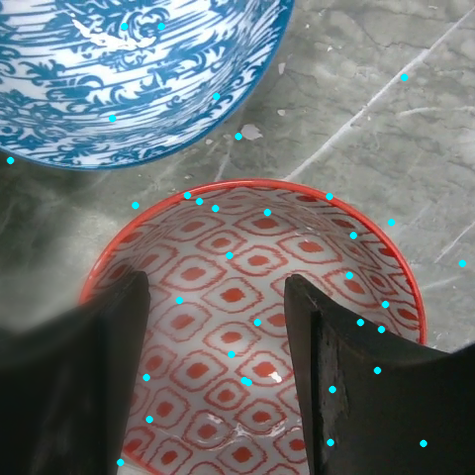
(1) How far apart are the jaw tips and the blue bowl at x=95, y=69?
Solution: roughly 93 mm
